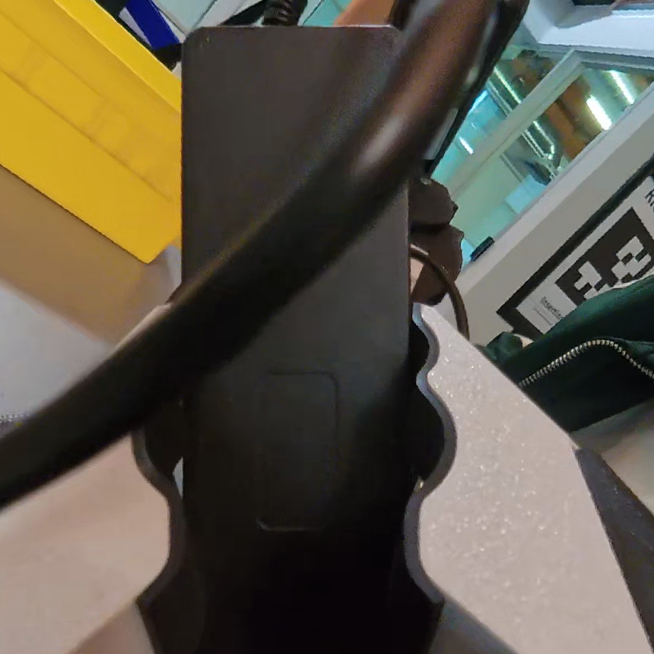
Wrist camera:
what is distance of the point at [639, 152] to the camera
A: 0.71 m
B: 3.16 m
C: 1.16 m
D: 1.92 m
B
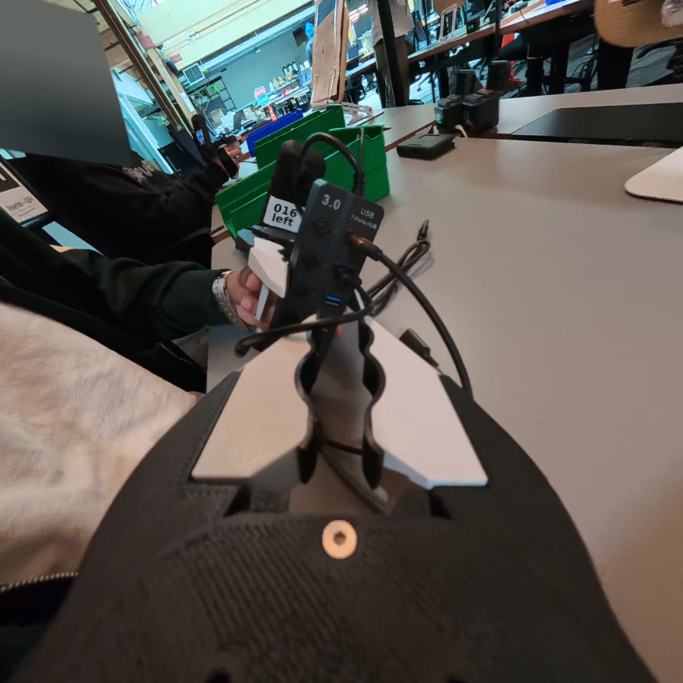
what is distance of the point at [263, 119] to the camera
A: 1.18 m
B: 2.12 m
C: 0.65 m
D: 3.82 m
D
